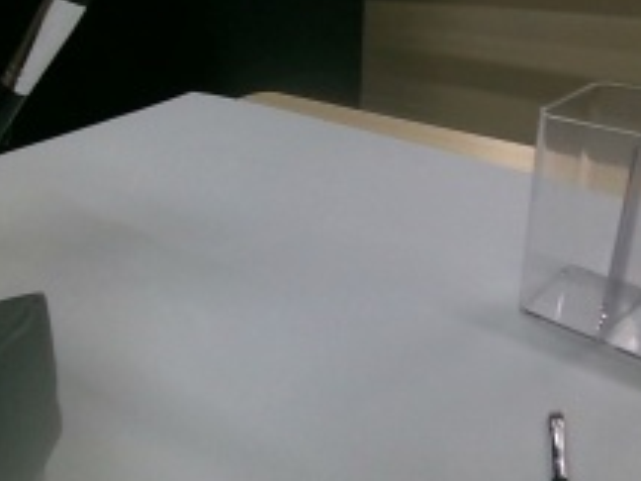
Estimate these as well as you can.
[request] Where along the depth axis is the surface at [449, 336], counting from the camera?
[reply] About 304mm.
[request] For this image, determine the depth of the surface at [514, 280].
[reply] About 344mm.
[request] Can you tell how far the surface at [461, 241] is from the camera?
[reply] About 384mm.
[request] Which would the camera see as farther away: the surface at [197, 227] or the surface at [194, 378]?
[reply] The surface at [197, 227].
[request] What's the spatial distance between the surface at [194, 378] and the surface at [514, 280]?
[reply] About 175mm.
